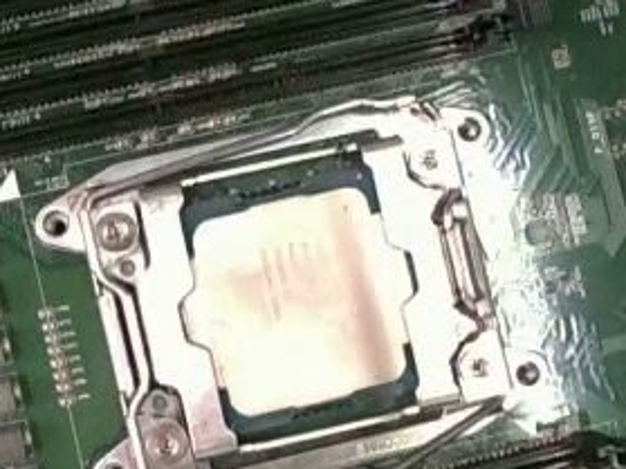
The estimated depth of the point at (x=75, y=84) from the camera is 7.5 inches.
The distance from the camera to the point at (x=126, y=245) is 7.4 inches.
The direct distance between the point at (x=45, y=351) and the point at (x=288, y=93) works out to 3.1 inches.
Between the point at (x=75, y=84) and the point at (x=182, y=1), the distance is 1.2 inches.
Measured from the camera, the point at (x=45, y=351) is 7.4 inches away.
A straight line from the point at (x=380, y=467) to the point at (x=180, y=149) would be 3.3 inches long.
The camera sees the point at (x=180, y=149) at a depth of 7.7 inches.
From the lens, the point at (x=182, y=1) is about 7.7 inches away.
